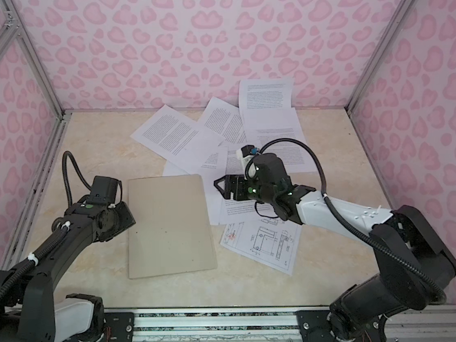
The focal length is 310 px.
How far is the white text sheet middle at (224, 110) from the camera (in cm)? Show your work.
Opposite edges: (206, 106), (241, 113)
Actual size ≈ 14.0 cm
Size in the image = √((241 - 206)² + (113 - 106)²) = 36 px
Distance = focal length × actual size / size in the image = 310 × 14.0 / 36 = 120.6 cm
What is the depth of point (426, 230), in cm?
47.2
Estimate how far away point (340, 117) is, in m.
1.215
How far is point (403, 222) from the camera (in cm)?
50.5
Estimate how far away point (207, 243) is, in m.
0.882
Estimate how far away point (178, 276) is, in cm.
83.2
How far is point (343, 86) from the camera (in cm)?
118.6
